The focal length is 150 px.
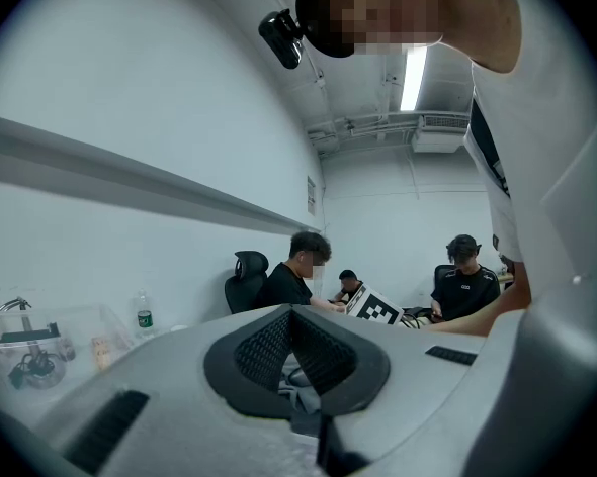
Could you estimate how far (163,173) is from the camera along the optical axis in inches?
18.73

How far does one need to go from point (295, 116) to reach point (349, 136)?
97.6 centimetres

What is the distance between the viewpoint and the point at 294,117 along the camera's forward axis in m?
1.629

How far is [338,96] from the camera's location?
1.517m

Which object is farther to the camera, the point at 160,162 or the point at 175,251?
the point at 175,251

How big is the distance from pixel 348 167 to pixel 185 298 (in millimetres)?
2764

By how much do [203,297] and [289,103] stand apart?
7.177 ft

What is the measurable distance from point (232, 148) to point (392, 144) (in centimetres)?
260.6

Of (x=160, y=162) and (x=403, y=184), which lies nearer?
(x=160, y=162)

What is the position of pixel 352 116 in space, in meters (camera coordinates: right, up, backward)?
(0.727, 1.574, -1.619)

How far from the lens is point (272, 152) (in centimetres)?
120.0

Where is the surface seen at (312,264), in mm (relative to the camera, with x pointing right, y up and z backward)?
(80, -152, -893)

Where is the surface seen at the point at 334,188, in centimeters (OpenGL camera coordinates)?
(61.9, 85.2, -251.8)

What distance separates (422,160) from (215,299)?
3286mm

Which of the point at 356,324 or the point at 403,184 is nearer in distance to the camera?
the point at 356,324

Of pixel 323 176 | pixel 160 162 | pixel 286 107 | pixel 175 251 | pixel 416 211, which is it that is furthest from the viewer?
pixel 323 176

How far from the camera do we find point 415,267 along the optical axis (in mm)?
2042

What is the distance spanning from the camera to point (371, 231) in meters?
2.297

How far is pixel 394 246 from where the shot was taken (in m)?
2.172

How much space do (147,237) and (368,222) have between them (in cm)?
255.5

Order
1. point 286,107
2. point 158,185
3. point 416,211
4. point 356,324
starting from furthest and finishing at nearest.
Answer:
point 416,211, point 286,107, point 158,185, point 356,324

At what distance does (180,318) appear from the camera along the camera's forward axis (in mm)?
640

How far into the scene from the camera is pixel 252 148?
3.155ft
